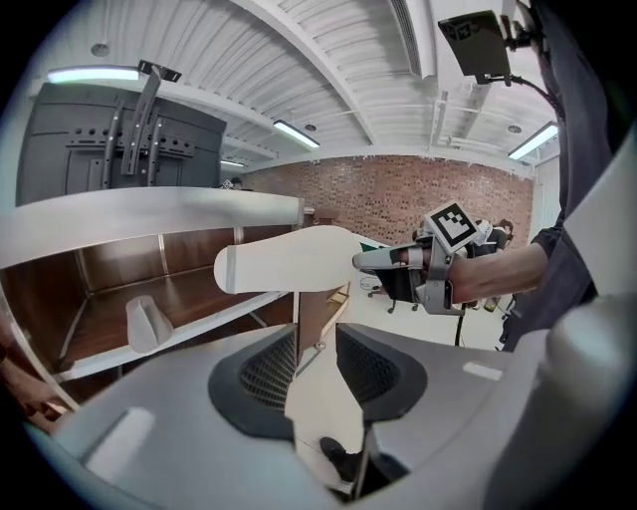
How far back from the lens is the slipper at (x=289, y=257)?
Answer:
About 0.25 m.
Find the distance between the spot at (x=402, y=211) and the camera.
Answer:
About 2.82 m.
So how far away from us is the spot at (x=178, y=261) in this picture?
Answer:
About 0.51 m.
